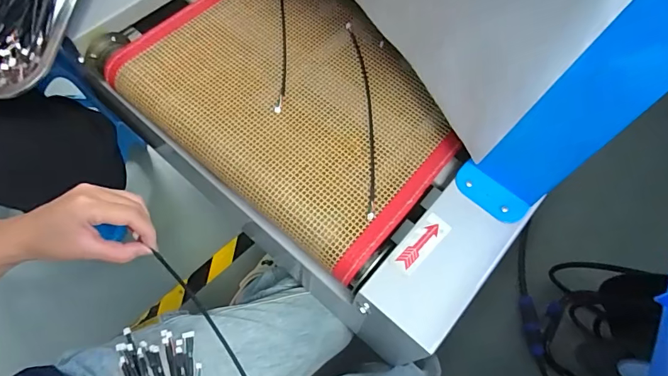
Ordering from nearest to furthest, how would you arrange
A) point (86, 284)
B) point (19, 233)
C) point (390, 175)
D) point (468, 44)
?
point (19, 233) → point (468, 44) → point (390, 175) → point (86, 284)

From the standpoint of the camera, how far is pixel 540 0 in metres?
0.30

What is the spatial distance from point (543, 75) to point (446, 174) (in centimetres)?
17.6

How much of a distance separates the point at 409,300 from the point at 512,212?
5.75 inches

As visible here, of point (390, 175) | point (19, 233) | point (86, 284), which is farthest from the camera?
point (86, 284)

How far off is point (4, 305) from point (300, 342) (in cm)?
79.9

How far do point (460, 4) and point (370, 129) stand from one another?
166 millimetres

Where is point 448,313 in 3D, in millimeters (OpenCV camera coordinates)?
(107, 117, 391)

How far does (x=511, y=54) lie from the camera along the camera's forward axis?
348 millimetres

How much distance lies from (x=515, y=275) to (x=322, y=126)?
76.6cm

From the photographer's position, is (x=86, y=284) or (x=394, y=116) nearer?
(x=394, y=116)

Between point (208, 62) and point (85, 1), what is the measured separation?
177mm

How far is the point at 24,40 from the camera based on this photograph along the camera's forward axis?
1.616 feet

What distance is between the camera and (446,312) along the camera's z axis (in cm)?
39.0

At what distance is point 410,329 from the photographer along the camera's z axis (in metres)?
0.38

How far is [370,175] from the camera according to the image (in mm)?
464

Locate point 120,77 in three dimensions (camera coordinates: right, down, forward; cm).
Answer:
(-25.9, -13.4, 51.0)

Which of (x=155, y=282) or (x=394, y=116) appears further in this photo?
(x=155, y=282)

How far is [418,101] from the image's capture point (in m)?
0.52

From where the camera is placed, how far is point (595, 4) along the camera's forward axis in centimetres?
26.8

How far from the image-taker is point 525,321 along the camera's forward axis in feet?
3.20

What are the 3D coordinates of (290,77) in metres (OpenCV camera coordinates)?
(-0.054, -0.137, 0.522)

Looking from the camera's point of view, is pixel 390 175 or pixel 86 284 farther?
pixel 86 284
